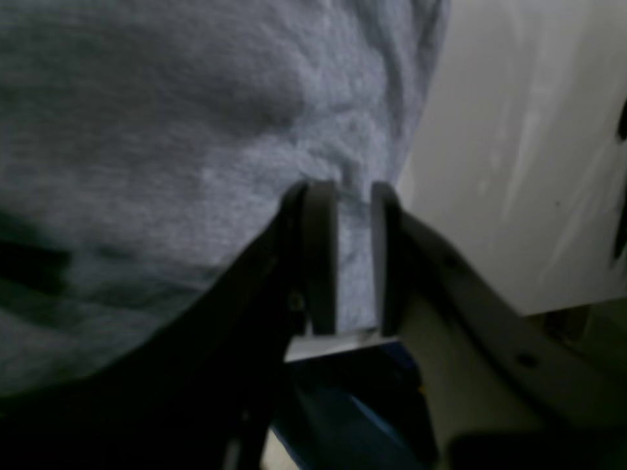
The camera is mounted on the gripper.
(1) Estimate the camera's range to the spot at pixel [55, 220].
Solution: approximately 12.9 cm
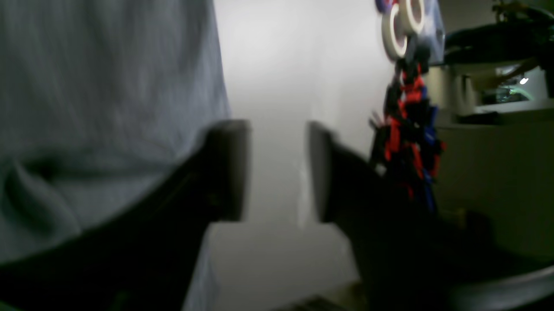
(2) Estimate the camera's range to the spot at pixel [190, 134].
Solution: approximately 21.7 cm
